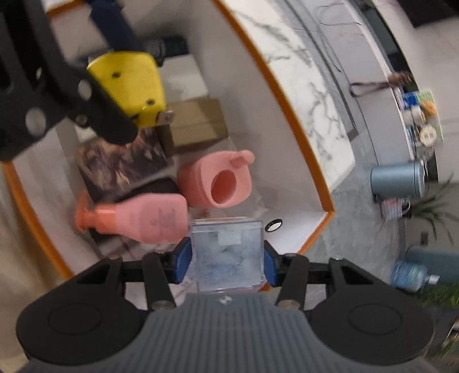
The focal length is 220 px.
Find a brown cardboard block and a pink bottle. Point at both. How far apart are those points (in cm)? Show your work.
Brown cardboard block: at (198, 126), depth ≈ 19.5 cm
Pink bottle: at (217, 180), depth ≈ 20.4 cm
Gap in the image plane ≈ 5.4 cm
Depth gap = 20.4 − 19.5 = 0.9 cm
Total distance = √(gap in the image plane² + depth gap²) = √(5.4² + 0.9²) = 5.5 cm
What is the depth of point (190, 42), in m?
0.212
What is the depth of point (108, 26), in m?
0.082
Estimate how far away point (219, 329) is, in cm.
4.2
